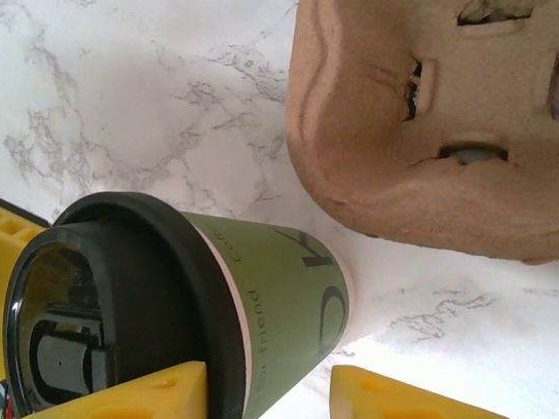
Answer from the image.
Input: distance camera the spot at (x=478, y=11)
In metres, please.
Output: Around 0.141 m.
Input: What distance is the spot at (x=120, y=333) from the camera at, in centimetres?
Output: Depth: 8.2 cm.
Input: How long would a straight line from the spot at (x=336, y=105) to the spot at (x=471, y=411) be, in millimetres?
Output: Somewhere around 95 mm.
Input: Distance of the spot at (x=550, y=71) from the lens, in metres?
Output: The camera is 0.128 m from the spot at (x=550, y=71).
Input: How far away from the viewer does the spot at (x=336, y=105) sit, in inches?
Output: About 5.2 in from the camera.
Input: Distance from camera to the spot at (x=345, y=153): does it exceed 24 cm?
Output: No.
